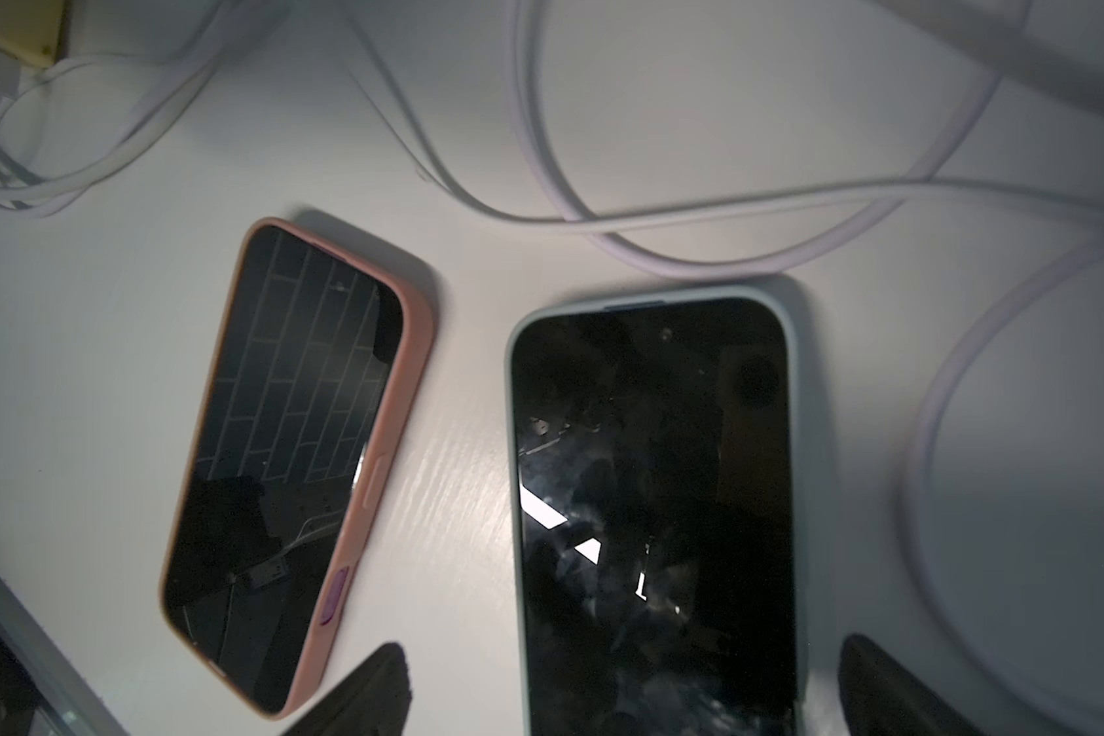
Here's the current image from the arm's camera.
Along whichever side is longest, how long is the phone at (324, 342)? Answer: Approximately 5.8 in.
